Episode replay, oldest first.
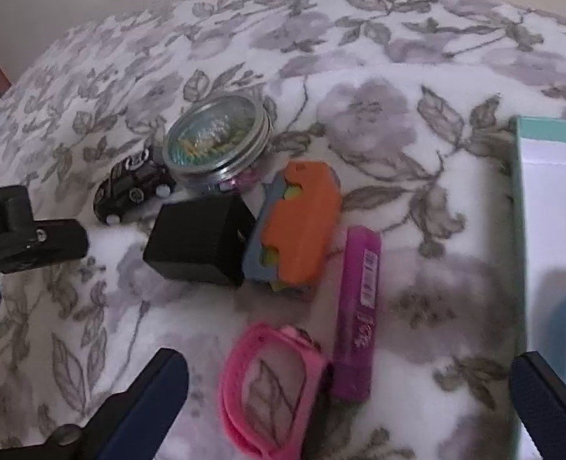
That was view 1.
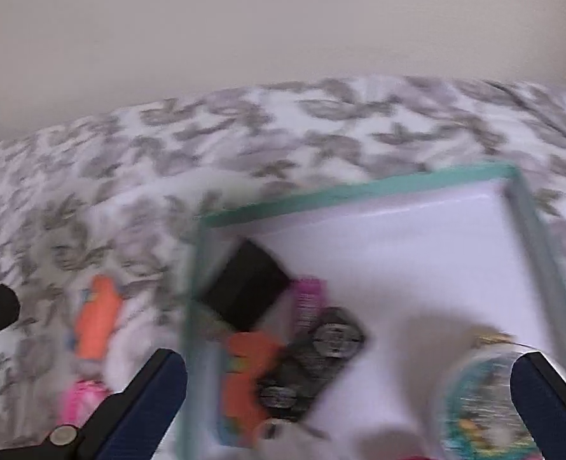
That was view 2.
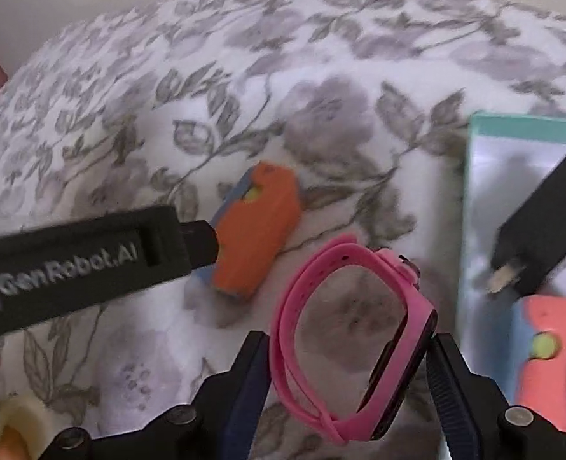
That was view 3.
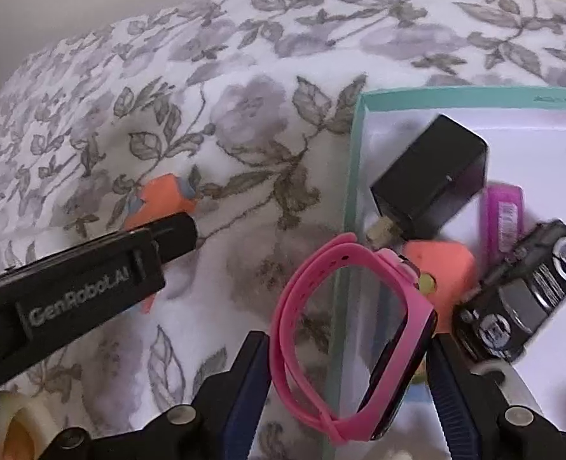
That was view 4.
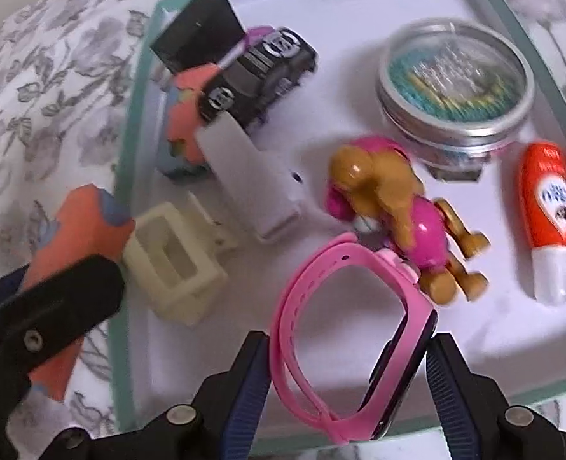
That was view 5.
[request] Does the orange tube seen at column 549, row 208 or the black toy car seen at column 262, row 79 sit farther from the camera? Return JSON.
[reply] {"value": "black toy car"}
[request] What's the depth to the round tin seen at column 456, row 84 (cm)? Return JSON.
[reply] {"value_cm": 14.2}
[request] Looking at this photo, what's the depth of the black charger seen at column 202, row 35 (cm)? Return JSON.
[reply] {"value_cm": 21.8}
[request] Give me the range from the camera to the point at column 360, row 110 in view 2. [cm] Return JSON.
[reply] {"value_cm": 34.0}
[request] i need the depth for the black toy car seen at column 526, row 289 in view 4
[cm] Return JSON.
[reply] {"value_cm": 12.1}
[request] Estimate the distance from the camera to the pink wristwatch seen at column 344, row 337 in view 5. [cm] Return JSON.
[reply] {"value_cm": 16.4}
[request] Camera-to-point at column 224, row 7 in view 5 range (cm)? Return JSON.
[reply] {"value_cm": 21.5}
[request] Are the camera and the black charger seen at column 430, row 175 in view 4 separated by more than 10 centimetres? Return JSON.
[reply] {"value": true}
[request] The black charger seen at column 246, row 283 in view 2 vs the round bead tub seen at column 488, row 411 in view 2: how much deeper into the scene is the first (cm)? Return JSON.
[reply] {"value_cm": 8.4}
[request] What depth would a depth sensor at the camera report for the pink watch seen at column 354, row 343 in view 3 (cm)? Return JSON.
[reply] {"value_cm": 16.1}
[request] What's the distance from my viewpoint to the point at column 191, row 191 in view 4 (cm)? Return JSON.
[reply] {"value_cm": 25.7}
